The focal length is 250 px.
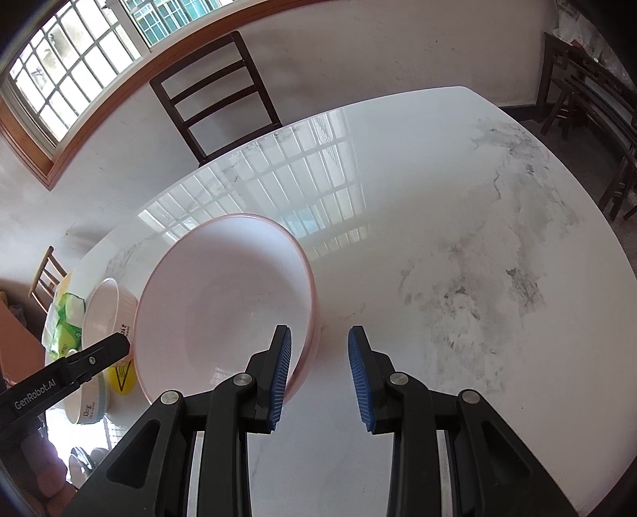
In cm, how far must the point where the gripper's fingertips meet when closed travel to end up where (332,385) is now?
7.1

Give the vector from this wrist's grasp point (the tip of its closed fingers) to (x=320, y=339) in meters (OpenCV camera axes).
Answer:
(0.002, 0.020, 0.065)

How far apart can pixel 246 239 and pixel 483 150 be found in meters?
0.308

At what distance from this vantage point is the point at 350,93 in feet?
2.665

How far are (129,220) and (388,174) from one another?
1.649 ft

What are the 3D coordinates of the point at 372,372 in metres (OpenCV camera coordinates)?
(0.020, 0.036, 0.081)

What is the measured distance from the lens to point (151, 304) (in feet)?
0.543

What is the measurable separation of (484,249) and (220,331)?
0.245 m

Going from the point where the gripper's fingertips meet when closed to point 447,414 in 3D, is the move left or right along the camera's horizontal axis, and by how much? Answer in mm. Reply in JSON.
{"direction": "right", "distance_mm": 41}

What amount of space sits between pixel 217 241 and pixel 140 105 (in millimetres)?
916

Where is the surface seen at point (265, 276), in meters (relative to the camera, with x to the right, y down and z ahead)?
(-0.040, 0.004, 0.186)

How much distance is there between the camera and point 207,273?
0.187 m

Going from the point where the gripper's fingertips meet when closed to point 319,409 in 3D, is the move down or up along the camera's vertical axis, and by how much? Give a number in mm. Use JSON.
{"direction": "down", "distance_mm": 71}

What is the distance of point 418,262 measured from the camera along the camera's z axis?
201 mm

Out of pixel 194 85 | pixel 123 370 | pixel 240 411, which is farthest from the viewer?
pixel 194 85

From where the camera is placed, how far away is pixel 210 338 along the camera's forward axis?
186 millimetres

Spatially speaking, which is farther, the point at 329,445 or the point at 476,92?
the point at 476,92

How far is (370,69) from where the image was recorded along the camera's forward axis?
2.397 feet

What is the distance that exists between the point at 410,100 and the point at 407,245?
305 millimetres

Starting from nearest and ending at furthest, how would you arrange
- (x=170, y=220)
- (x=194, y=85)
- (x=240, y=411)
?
(x=240, y=411)
(x=170, y=220)
(x=194, y=85)

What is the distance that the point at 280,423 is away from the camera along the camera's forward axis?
0.556 ft

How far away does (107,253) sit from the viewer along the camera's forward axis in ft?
1.263

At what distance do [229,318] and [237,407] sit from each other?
0.461ft

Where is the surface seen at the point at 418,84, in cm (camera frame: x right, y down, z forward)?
(46.2, -84.9, 80.7)

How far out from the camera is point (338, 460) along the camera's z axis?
0.476ft

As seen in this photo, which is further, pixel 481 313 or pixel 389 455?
pixel 481 313
